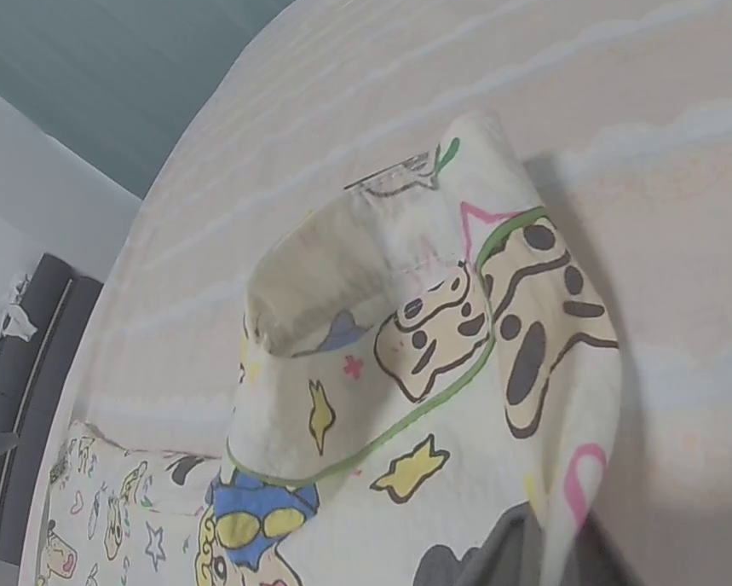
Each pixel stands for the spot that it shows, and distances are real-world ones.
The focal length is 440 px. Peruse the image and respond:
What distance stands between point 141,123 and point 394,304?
2108mm

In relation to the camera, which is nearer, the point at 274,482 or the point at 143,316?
the point at 274,482

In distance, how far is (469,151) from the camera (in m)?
0.109

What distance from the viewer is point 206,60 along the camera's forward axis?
1535mm

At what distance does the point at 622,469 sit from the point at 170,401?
0.269 meters

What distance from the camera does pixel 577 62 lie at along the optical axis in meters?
0.153

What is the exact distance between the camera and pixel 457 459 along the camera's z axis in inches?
4.20

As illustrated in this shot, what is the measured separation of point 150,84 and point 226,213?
1678 mm

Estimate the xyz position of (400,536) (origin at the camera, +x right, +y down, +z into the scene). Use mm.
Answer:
(6, 63, 109)

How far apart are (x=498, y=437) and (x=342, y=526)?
0.053 m

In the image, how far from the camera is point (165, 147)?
1.964m

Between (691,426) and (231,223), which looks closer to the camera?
(691,426)

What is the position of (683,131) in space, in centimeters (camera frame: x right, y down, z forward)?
(9.0, -4.9, 10.1)

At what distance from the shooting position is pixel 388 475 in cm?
11.9

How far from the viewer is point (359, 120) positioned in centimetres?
27.6

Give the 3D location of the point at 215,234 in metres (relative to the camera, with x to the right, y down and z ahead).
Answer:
(-0.123, -0.045, 0.370)

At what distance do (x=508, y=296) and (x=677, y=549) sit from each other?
0.211 feet

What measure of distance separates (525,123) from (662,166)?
0.066m

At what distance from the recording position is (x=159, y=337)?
0.355m

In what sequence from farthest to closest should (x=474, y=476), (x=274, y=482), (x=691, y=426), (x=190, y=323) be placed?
(x=190, y=323) > (x=274, y=482) > (x=474, y=476) > (x=691, y=426)

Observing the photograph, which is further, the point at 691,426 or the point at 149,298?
the point at 149,298

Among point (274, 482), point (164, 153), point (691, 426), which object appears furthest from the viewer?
point (164, 153)

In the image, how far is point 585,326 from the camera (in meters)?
0.087
